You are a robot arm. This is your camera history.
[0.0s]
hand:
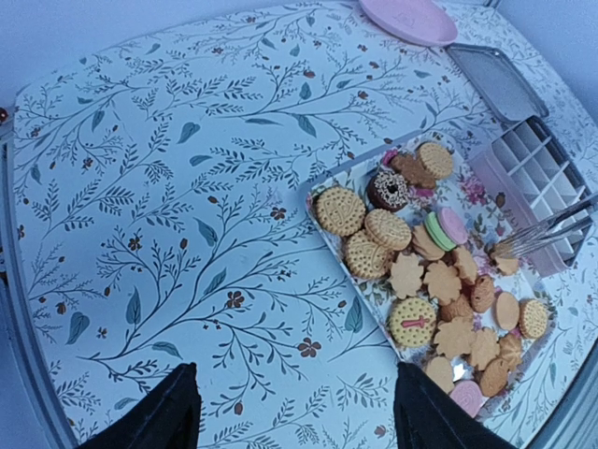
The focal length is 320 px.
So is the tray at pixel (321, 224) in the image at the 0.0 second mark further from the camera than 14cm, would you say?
Yes.

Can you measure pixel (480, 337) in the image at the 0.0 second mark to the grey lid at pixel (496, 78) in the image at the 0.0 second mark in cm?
The real-world distance between pixel (480, 337) in the image at the 0.0 second mark and the grey lid at pixel (496, 78) in the image at the 0.0 second mark is approximately 47.2cm.

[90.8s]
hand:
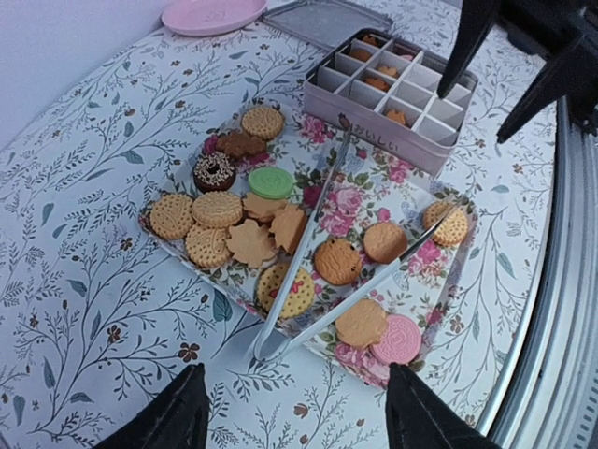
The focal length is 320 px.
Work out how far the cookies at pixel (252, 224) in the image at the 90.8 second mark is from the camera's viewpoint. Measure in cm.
The camera sees the cookies at pixel (252, 224) in the image at the 90.8 second mark at a depth of 27.8cm.

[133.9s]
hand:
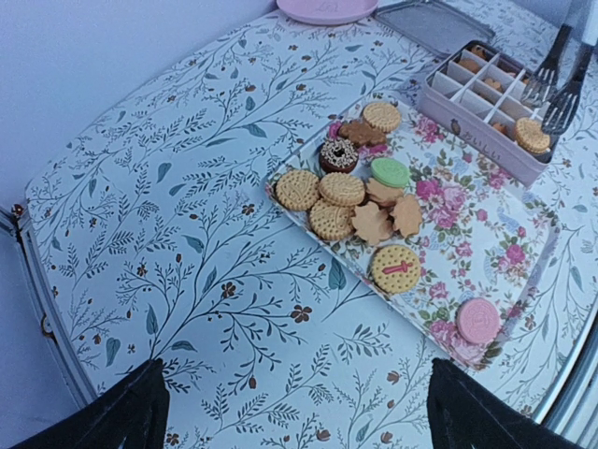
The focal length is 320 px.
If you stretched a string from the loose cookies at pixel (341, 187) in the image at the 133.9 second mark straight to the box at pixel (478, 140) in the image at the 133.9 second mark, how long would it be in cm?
As the crow flies, the loose cookies at pixel (341, 187) in the image at the 133.9 second mark to the box at pixel (478, 140) in the image at the 133.9 second mark is 18.0cm.

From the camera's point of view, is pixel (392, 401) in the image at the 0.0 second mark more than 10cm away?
Yes.

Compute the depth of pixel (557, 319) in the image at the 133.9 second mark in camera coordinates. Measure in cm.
Pixel (557, 319) in the image at the 133.9 second mark appears at a camera distance of 25.1cm.

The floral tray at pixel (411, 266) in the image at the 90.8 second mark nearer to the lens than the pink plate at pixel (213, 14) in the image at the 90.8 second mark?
Yes.

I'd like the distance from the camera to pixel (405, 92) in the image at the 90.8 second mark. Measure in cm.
The estimated depth of pixel (405, 92) in the image at the 90.8 second mark from the camera is 34.6cm.

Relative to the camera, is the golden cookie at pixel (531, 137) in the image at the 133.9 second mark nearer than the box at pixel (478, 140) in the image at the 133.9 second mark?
Yes.

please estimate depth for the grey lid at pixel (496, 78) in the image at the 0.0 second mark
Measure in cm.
The grey lid at pixel (496, 78) in the image at the 0.0 second mark has a depth from the camera of 47.2cm.

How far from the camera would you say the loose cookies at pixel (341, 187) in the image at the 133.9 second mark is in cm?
The distance between the lens and the loose cookies at pixel (341, 187) in the image at the 133.9 second mark is 31.7cm.

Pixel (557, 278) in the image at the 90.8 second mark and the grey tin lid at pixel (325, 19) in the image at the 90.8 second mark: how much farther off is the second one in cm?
From the viewpoint, the grey tin lid at pixel (325, 19) in the image at the 90.8 second mark is farther than pixel (557, 278) in the image at the 90.8 second mark by approximately 22.7cm.

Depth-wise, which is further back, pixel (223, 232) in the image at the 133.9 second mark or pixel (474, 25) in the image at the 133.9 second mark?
Checking pixel (223, 232) in the image at the 133.9 second mark against pixel (474, 25) in the image at the 133.9 second mark, the farther from the camera turns out to be pixel (474, 25) in the image at the 133.9 second mark.

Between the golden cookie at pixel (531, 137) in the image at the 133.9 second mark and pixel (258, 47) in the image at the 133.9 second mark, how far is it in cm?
Taking depth into account, pixel (258, 47) in the image at the 133.9 second mark and the golden cookie at pixel (531, 137) in the image at the 133.9 second mark are 43.0cm apart.

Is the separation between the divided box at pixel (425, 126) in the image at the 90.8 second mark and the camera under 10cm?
No.

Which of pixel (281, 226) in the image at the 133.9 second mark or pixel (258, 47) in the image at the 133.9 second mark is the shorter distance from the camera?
From the camera's viewpoint, the closer of pixel (281, 226) in the image at the 133.9 second mark and pixel (258, 47) in the image at the 133.9 second mark is pixel (281, 226) in the image at the 133.9 second mark.

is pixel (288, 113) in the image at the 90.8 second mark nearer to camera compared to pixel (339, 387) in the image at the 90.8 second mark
No.

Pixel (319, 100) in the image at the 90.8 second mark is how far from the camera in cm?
The estimated depth of pixel (319, 100) in the image at the 90.8 second mark from the camera is 32.9cm.

